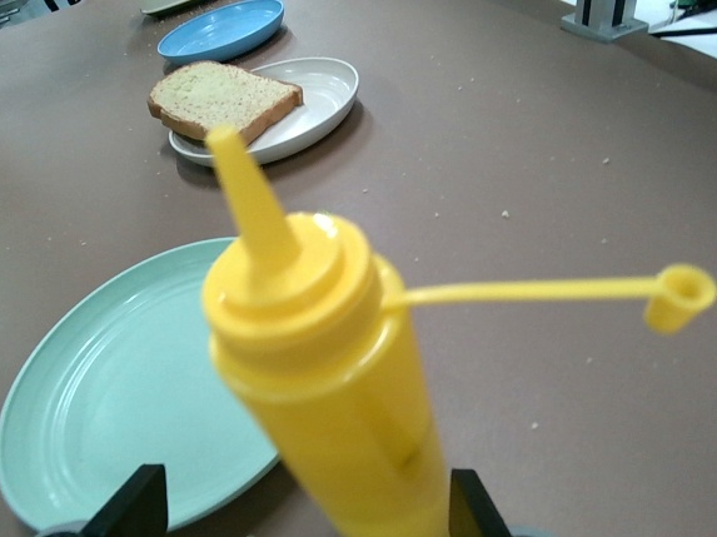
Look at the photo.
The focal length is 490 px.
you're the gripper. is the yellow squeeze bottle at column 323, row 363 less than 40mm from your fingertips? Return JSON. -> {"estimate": false}
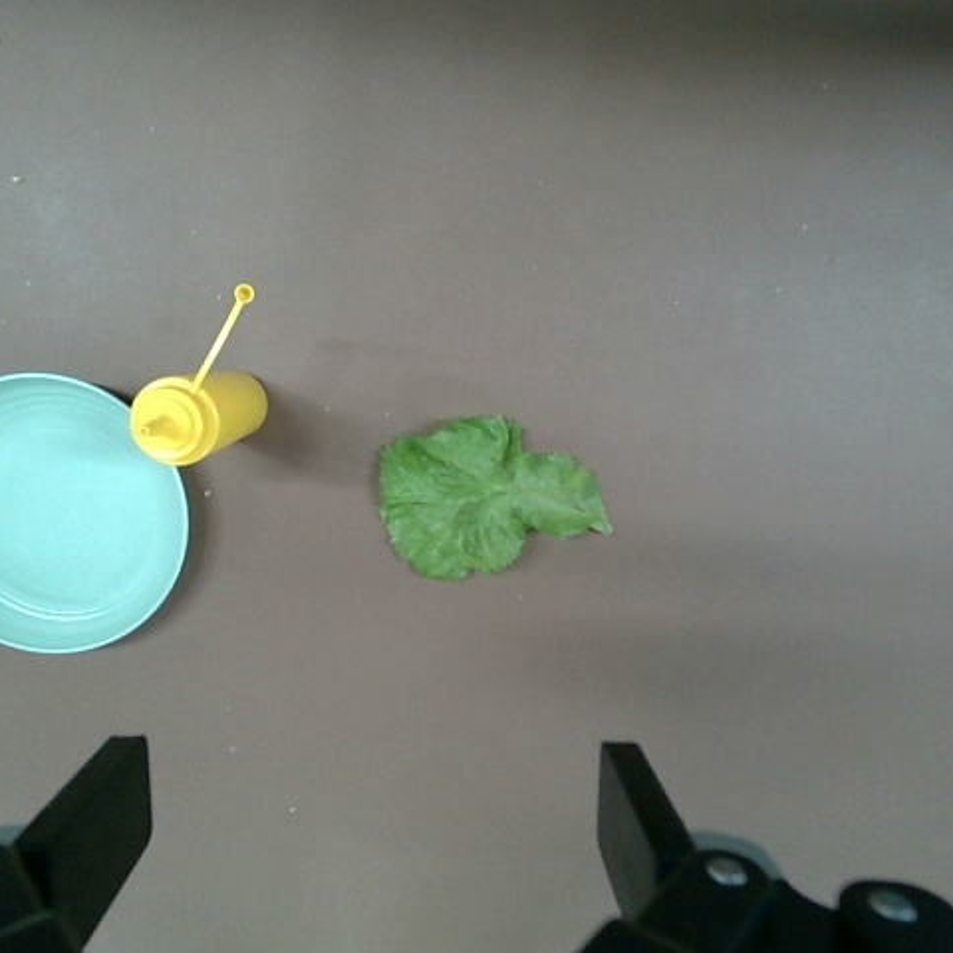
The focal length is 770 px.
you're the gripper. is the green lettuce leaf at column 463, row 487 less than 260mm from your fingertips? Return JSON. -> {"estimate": false}
